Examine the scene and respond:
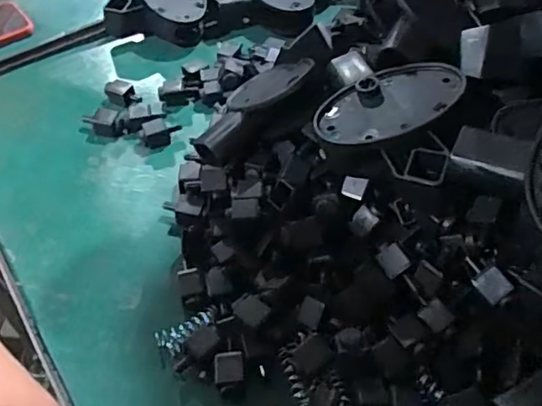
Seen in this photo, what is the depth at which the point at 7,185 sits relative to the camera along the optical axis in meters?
0.48

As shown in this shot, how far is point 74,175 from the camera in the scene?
48.2 cm

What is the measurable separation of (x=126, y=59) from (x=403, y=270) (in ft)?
1.26

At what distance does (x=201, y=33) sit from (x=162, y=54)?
2.13 inches

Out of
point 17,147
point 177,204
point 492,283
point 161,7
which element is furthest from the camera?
point 161,7

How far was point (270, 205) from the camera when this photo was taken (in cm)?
38.9

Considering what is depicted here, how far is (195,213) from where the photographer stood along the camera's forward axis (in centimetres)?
43.4

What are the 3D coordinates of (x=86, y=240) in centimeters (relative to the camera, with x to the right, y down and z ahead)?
(-14.3, 2.9, 44.2)

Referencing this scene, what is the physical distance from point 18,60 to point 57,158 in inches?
6.49

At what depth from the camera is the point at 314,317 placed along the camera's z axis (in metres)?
0.36

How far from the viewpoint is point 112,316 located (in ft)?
1.30

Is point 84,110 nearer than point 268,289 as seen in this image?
No

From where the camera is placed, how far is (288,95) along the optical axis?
413mm

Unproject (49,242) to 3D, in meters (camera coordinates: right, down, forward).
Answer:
(-0.172, 0.030, 0.442)

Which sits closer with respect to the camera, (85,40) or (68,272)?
(68,272)

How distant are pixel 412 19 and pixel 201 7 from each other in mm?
251

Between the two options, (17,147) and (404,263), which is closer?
(404,263)

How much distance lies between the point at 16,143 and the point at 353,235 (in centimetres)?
32.2

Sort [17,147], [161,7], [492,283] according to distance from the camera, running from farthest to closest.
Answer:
[161,7] → [17,147] → [492,283]

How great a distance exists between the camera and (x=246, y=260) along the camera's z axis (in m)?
0.40

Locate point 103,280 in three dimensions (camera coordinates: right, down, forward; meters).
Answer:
(-0.122, 0.057, 0.414)

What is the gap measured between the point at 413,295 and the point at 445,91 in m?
0.13

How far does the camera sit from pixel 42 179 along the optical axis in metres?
0.48
